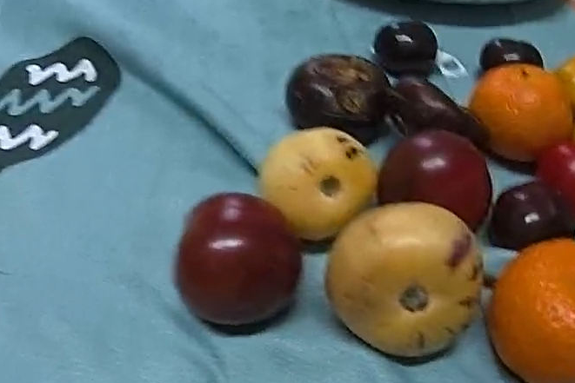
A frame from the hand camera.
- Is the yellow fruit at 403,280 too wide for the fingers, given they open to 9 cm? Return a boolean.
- False
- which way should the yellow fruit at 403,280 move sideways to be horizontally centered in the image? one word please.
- Left.
